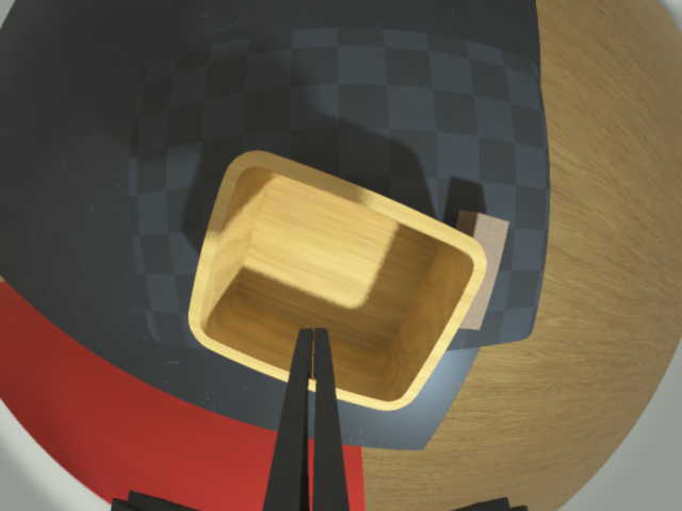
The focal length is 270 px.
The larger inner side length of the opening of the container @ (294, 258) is 6 inches.
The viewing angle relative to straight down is 11°.
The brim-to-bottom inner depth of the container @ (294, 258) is 3 inches.
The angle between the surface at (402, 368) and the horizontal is 90°.
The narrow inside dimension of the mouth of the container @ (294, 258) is 4 inches.
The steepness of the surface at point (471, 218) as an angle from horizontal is 89°.
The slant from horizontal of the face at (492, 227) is 0°.
